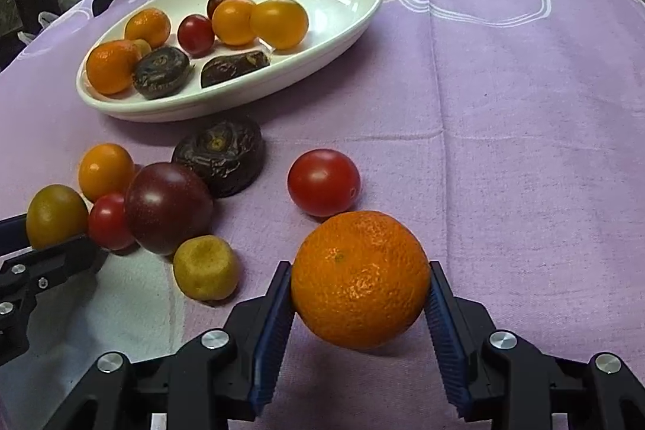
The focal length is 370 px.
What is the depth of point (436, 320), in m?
0.092
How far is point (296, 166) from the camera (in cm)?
15.5
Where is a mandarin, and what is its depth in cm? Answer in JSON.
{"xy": [360, 279], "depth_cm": 9.5}
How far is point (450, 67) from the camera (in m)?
0.224
